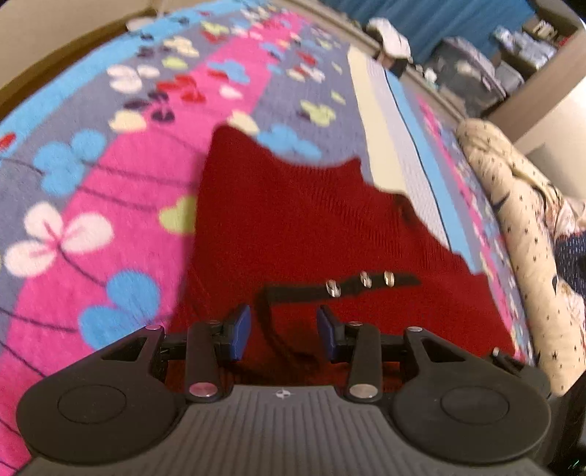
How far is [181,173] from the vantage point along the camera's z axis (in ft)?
0.74

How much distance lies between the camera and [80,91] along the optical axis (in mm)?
205

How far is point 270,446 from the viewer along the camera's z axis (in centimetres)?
4.4

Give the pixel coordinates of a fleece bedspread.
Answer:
(91, 175)

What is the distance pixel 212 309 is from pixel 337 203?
172 mm

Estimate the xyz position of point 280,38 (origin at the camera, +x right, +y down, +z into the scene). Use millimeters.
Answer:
(-14, -557, 583)

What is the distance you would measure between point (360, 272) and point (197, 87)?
300mm

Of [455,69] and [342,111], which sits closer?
[342,111]

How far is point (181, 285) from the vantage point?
0.593ft

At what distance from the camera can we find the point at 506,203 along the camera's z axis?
0.79 metres

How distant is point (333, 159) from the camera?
365 mm

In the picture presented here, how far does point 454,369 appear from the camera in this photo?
2.44 inches

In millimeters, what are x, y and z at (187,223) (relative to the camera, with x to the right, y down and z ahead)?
(-78, -17, 206)

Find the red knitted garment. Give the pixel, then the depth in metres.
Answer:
(293, 227), 0.214 metres

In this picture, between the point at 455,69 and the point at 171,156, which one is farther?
the point at 455,69

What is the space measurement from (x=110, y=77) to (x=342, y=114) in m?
0.41

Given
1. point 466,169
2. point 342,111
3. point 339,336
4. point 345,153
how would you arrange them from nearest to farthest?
1. point 339,336
2. point 345,153
3. point 342,111
4. point 466,169

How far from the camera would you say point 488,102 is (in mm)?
1518

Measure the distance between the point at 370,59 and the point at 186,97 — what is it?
3.885ft
